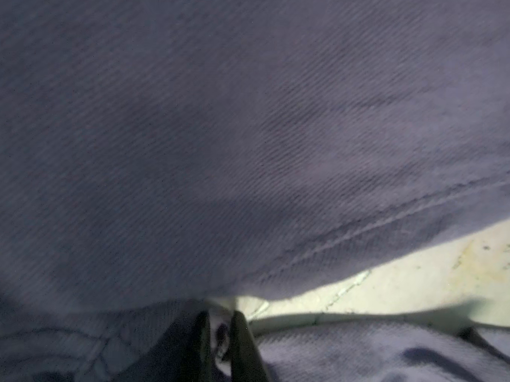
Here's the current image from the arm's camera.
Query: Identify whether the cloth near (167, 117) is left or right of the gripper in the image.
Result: Left
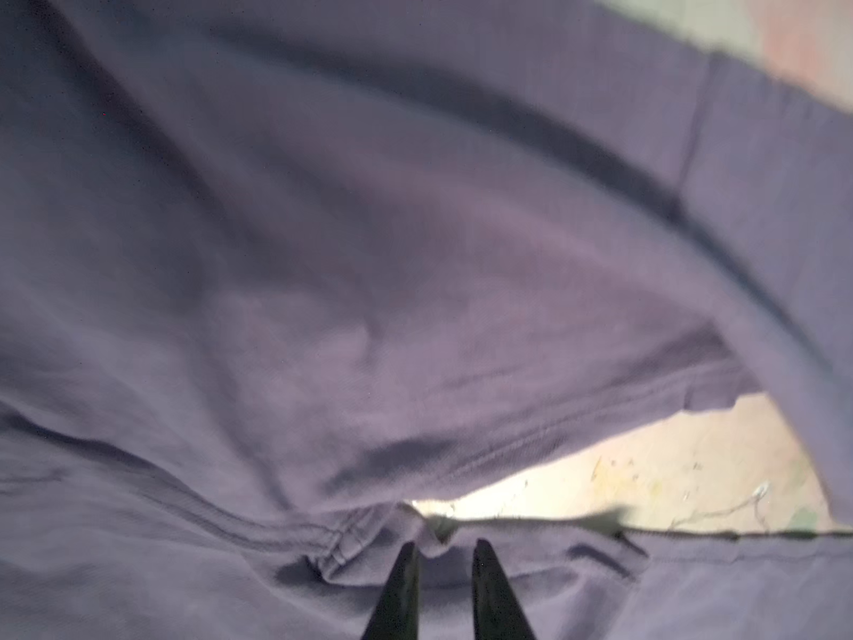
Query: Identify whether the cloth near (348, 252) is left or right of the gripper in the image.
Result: Left
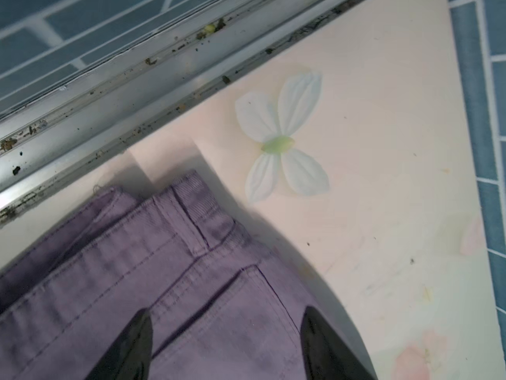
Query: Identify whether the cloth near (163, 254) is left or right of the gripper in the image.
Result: Left
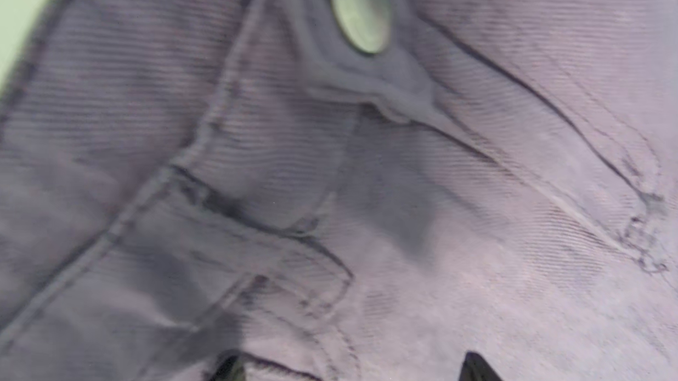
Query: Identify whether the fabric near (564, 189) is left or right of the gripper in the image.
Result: Right
